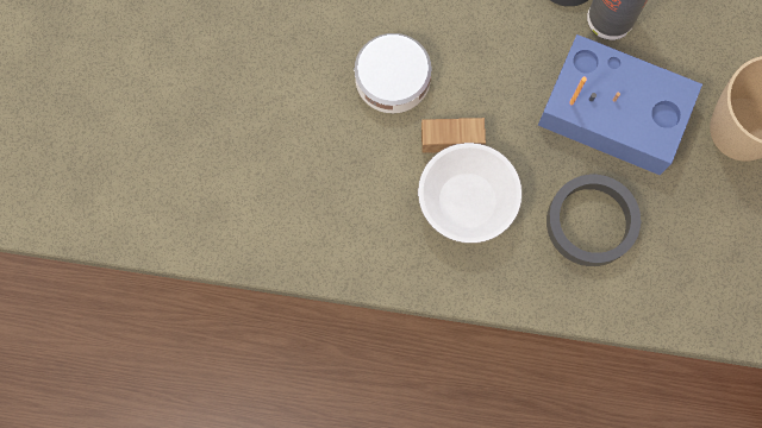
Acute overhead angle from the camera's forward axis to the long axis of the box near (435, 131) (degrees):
88
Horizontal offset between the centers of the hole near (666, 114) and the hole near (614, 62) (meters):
0.08
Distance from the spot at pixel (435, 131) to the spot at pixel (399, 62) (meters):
0.09
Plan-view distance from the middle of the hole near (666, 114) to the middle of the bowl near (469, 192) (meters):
0.23
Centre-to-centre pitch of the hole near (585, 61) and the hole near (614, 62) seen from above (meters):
0.03
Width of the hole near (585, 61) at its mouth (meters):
0.03
